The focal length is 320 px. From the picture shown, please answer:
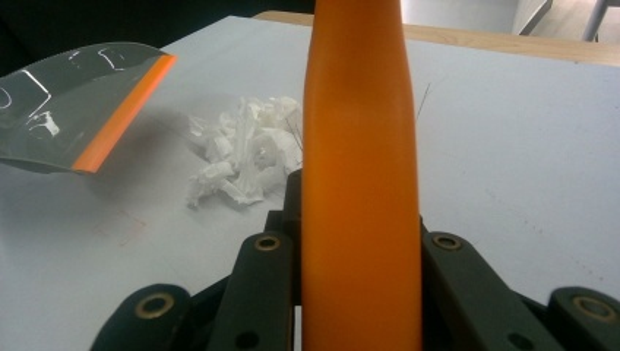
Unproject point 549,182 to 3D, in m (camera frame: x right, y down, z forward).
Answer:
(0.166, 0.005, 0.219)

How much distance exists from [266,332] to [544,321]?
0.054 meters

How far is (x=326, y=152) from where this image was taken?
7.1 cm

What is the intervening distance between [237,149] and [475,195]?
18.5cm

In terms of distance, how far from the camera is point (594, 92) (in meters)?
0.280

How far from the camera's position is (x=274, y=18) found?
0.632 m

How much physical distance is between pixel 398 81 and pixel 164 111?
38.4 cm

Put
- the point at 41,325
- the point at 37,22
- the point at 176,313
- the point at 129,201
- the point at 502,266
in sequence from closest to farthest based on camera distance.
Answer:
the point at 176,313 → the point at 502,266 → the point at 41,325 → the point at 129,201 → the point at 37,22

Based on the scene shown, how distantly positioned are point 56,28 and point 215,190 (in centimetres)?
103.6

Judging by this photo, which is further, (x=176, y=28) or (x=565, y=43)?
(x=176, y=28)

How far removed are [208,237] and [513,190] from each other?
0.220 m

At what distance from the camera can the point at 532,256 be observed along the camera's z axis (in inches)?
7.21

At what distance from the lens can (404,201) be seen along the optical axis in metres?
0.068

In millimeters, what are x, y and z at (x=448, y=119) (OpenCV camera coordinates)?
(126, -51, 289)

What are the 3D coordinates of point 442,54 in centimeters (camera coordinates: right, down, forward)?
(16.0, -14.5, 38.0)

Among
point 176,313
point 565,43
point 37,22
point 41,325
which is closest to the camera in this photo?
point 176,313

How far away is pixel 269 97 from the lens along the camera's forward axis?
0.375 meters

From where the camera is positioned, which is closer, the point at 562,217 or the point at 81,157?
the point at 562,217

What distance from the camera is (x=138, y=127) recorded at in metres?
0.375

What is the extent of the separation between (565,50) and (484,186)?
0.886 ft

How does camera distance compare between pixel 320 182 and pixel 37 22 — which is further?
pixel 37 22

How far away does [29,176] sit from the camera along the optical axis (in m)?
0.338

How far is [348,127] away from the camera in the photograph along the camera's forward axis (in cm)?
7.1
